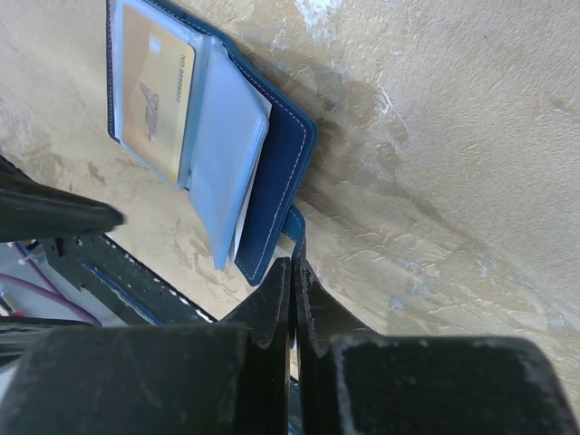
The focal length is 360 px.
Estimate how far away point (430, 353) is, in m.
0.032
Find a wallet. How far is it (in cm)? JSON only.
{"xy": [218, 171], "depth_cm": 17.3}
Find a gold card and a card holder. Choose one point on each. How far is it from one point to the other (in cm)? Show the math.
Gold card: pixel (158, 59), depth ≈ 17.9 cm
Card holder: pixel (273, 217), depth ≈ 16.5 cm
Offset across the image ≈ 10.0 cm
Depth offset = 17.9 − 16.5 = 1.4 cm
Straight-line distance = √(offset across the image² + depth offset²) = √(10.0² + 1.4²) = 10.1 cm
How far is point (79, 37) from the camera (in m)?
0.227
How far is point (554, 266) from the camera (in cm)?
13.5
